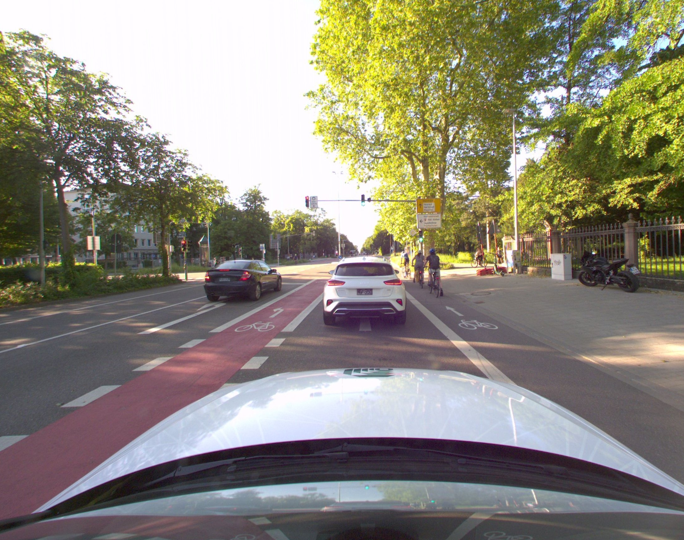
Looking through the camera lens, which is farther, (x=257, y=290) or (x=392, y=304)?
(x=257, y=290)

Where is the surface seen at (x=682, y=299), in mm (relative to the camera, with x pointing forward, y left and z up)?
(6508, -7926, -689)

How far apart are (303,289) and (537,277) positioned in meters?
10.3

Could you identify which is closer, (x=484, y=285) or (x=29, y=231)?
(x=484, y=285)

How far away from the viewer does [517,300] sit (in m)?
8.62

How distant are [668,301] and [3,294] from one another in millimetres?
20831

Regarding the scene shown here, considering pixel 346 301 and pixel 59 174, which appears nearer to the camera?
pixel 346 301

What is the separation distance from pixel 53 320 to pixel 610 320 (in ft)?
44.1

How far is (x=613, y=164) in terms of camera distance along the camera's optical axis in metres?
8.55

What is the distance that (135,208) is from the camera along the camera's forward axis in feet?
61.6

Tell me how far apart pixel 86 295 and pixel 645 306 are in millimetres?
20524

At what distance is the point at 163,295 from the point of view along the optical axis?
1400 cm

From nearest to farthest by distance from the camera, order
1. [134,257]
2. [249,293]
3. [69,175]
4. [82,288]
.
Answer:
1. [249,293]
2. [69,175]
3. [82,288]
4. [134,257]

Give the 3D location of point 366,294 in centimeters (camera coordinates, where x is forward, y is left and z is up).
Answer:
(621, -52, -49)

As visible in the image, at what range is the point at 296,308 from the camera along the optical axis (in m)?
8.91

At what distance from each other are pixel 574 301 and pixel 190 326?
955cm

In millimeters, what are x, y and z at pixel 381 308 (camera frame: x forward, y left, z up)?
(6070, -814, -756)

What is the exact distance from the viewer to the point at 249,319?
7645 millimetres

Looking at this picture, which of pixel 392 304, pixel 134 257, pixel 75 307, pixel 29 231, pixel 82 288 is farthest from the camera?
pixel 134 257

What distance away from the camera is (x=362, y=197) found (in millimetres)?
22058

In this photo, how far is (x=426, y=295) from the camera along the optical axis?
11.1m

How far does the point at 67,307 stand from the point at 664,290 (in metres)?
18.9

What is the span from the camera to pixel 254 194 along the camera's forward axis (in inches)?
2516
